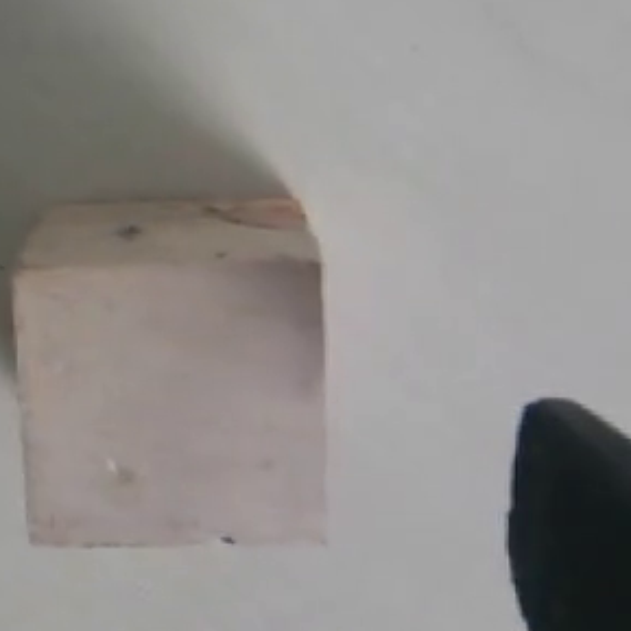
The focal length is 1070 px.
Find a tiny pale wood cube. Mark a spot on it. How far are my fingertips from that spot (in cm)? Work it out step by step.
Where the fingertips would meet: pixel (207, 491), depth ≈ 12.0 cm
Tiny pale wood cube: pixel (169, 317), depth ≈ 13.8 cm
Ahead = object depth − fingertip depth = 13.8 − 12.0 = 1.8 cm
Right of the fingertips ≈ -0.5 cm
Down from the fingertips ≈ -1.7 cm
Total distance = √(ahead² + right² + down²) = √(1.8² + (-0.5)² + (-1.7)²) = 2.5 cm
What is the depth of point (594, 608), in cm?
9.9
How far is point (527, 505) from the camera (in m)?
0.115
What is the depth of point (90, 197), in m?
0.176
